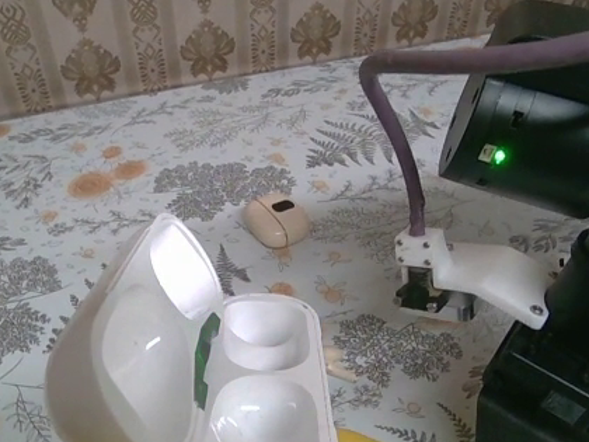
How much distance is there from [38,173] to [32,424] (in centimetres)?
27.7

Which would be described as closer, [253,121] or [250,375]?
[250,375]

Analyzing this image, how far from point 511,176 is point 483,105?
0.029m

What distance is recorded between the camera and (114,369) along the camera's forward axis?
6.0 centimetres

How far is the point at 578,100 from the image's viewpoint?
0.663 ft

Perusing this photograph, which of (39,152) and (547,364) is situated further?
(39,152)

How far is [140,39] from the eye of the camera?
642 millimetres

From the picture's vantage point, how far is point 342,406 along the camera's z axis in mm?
338

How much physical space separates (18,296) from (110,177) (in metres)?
0.157

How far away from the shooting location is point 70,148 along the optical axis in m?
0.550

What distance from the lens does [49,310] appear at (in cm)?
38.6

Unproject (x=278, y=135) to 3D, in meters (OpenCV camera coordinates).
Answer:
(-0.018, -0.087, 0.573)

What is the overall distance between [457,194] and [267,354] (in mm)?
441

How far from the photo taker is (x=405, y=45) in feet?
2.580

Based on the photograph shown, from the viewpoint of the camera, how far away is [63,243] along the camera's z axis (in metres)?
0.441

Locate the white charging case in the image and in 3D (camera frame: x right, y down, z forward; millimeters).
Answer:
(260, 439), at (-5, 31, 74)

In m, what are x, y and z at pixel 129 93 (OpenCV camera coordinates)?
(-0.205, -0.158, 0.674)

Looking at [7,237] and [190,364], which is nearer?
[190,364]
